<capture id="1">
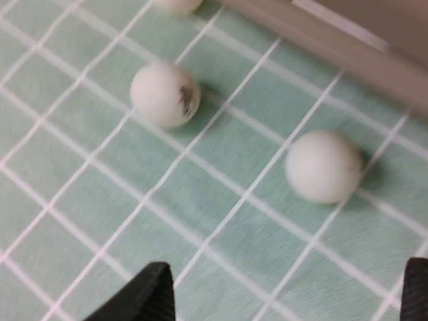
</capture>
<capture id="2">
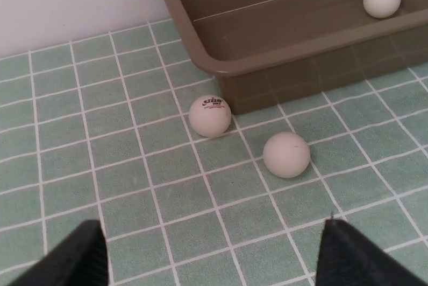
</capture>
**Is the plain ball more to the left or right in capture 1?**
right

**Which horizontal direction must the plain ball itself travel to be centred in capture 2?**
left

